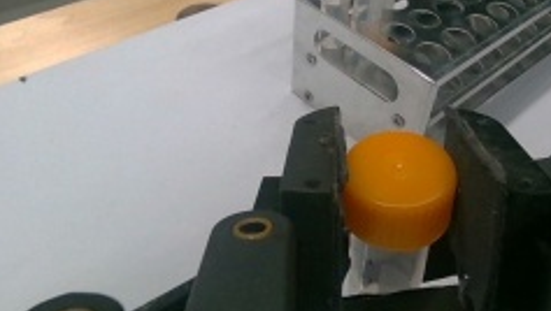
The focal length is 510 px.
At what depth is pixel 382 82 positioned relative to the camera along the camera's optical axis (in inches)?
10.58

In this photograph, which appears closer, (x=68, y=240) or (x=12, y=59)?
(x=68, y=240)

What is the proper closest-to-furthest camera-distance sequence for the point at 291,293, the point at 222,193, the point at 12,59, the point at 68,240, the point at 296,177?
1. the point at 291,293
2. the point at 296,177
3. the point at 68,240
4. the point at 222,193
5. the point at 12,59

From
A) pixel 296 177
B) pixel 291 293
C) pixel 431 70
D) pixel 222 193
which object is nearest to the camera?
pixel 291 293

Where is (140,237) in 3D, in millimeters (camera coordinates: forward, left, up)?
(264, 66, -41)

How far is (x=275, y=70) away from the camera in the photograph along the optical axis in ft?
1.172

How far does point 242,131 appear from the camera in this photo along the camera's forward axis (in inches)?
12.45

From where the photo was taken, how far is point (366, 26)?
26.9 cm

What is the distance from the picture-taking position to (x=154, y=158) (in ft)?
0.984

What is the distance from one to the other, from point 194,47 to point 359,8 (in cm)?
14.4

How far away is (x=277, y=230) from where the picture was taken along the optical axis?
73mm

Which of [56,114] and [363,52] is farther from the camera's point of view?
[56,114]

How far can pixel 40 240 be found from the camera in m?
0.263

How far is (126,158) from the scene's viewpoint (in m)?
0.300

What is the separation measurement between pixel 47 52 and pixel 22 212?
0.172 m

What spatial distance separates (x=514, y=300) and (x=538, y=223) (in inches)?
0.53

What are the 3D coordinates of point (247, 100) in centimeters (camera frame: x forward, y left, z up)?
(33.5, 1.7, 3.6)

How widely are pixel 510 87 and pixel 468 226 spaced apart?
0.984 ft

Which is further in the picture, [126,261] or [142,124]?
[142,124]

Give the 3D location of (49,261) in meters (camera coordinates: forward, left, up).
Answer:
(0.255, 0.106, -0.050)

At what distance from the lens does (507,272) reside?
7.5cm

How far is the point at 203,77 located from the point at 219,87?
0.015 metres

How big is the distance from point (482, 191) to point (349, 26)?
0.203m
